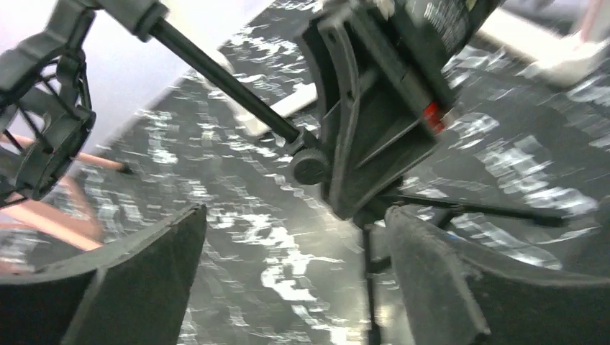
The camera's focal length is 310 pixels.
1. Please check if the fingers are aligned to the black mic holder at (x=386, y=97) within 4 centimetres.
Nope
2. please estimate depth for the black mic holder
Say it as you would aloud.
Nineteen centimetres
